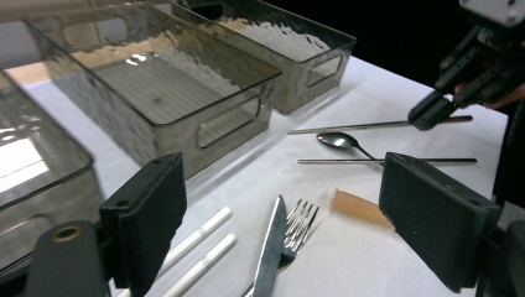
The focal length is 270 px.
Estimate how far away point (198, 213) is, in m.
0.233
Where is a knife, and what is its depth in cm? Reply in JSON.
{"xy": [273, 245], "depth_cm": 21.3}
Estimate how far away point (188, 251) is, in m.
0.207
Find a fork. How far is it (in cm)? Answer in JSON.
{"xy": [300, 219], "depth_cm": 24.2}
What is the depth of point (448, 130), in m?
0.388
